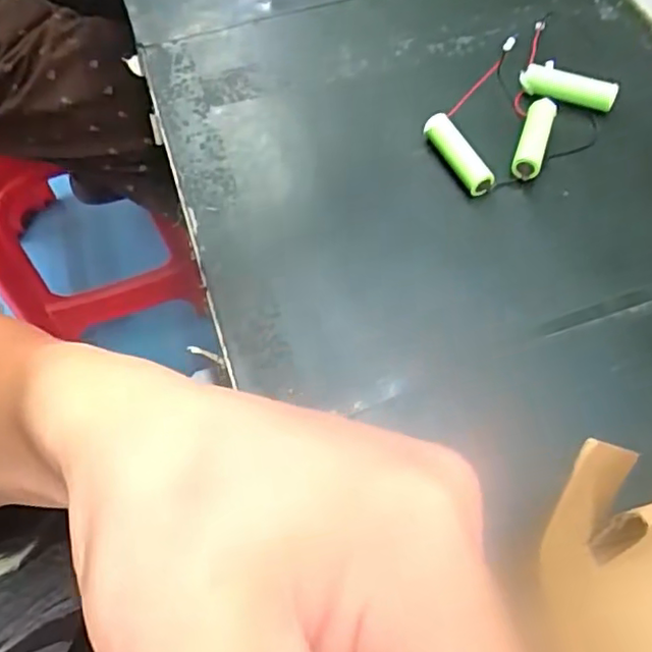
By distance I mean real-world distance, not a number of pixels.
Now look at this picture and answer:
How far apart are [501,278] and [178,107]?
211mm

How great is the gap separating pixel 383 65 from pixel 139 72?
0.168 meters

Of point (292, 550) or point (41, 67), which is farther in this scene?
point (41, 67)

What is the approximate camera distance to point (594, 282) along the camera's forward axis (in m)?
0.304

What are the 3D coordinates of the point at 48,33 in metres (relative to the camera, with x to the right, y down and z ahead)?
(-0.293, -0.309, 0.659)

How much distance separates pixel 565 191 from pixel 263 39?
0.211 meters

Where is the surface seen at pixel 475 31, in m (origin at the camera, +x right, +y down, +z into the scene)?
(0.094, -0.186, 0.393)

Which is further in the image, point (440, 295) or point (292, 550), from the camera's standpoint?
point (440, 295)

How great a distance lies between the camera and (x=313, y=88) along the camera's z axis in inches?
14.84

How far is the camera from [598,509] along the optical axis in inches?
8.63

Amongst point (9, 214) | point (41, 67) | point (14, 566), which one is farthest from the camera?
point (9, 214)

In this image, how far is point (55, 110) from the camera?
0.675 m

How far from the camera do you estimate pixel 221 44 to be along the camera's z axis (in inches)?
15.47

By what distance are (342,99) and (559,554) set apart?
0.903 ft

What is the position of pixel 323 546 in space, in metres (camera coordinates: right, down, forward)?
(0.000, 0.036, 0.102)

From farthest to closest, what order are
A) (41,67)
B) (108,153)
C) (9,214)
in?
1. (9,214)
2. (108,153)
3. (41,67)

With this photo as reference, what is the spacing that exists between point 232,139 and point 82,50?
1.381ft

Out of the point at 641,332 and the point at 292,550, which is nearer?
the point at 292,550

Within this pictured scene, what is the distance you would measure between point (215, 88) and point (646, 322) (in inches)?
10.68

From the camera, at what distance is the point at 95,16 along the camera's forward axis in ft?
2.380

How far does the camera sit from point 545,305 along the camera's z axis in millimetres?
301

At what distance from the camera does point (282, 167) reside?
34.7 centimetres

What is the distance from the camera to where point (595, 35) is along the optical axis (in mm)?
392
